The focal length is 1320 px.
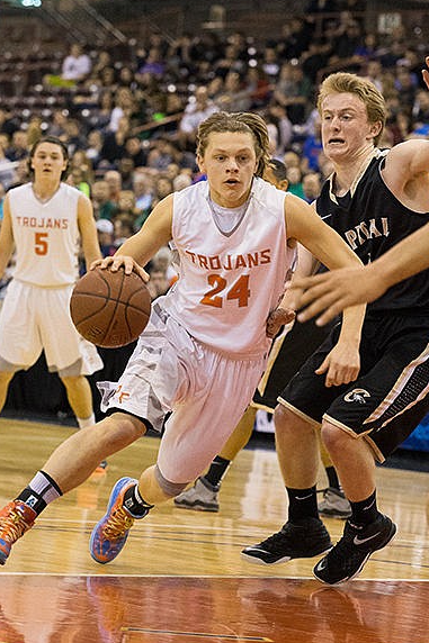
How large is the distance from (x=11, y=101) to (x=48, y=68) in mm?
1189

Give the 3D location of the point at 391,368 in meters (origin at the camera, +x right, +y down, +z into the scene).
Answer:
(0.68, 0.18, 5.07)

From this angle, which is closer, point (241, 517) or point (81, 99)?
point (241, 517)

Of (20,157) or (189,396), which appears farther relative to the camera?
(20,157)

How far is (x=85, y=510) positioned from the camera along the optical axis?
6.98 metres

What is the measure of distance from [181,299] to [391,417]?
37.1 inches

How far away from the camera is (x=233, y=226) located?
5.08 m

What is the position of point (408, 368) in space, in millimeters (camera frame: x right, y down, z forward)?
(746, 180, 5083)

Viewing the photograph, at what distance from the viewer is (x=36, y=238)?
8.66m

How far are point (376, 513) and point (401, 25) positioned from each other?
1607 centimetres

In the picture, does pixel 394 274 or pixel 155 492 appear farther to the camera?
pixel 155 492

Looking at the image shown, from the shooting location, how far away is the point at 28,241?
28.5 ft

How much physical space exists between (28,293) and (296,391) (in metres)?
3.71

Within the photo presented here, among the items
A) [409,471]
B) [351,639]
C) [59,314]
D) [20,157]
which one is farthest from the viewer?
[20,157]

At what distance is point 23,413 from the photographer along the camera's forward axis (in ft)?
43.0

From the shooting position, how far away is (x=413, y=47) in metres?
18.1

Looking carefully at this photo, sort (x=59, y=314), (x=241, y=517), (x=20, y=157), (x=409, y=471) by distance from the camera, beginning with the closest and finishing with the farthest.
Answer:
(x=241, y=517)
(x=59, y=314)
(x=409, y=471)
(x=20, y=157)

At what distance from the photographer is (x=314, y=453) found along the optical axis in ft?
18.4

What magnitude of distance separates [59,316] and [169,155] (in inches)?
331

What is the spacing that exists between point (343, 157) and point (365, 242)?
1.18 ft

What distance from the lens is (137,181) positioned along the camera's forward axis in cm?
1564

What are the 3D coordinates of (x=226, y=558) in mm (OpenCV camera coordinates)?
(55, 1060, 5887)

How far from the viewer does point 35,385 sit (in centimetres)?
1296
